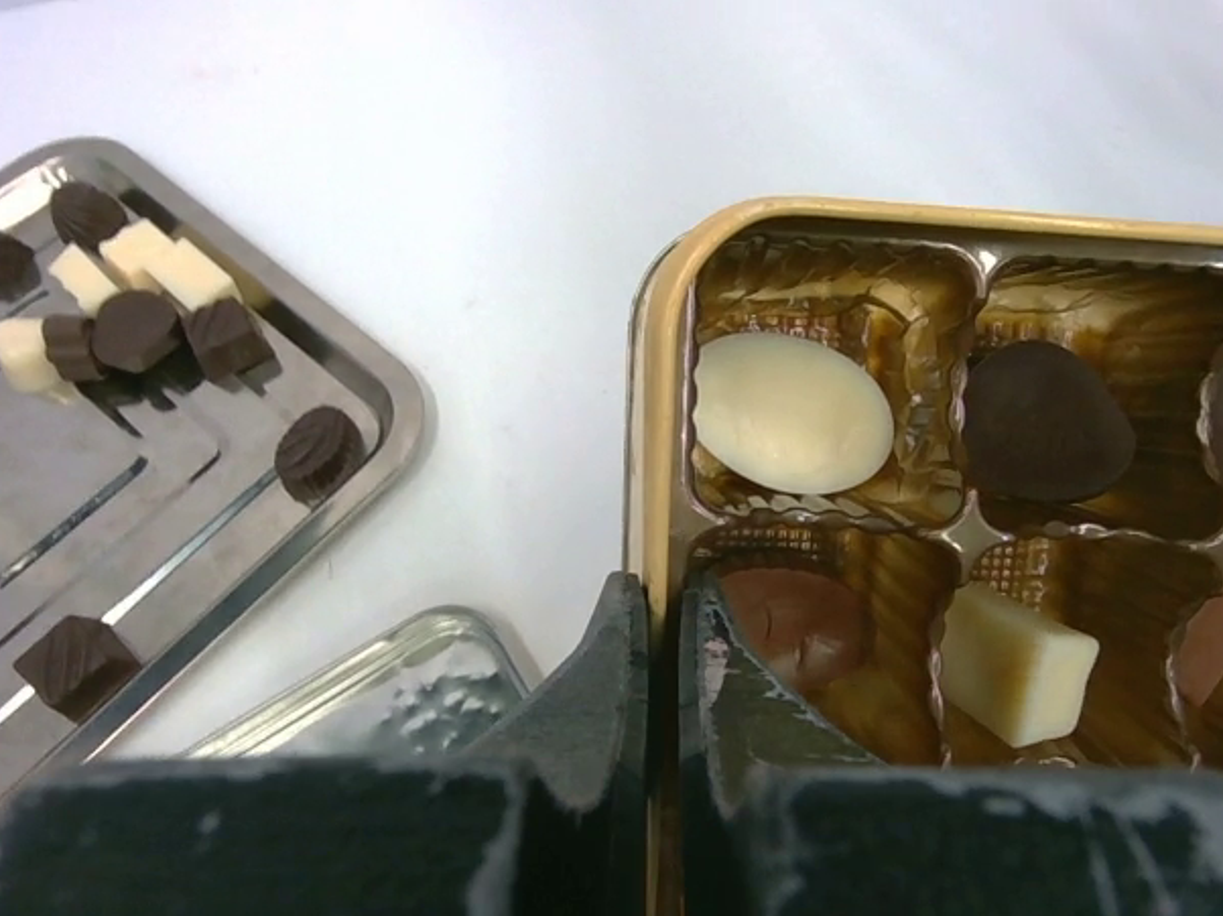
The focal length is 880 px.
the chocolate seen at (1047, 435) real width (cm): 3.1
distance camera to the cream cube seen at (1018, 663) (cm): 16.1
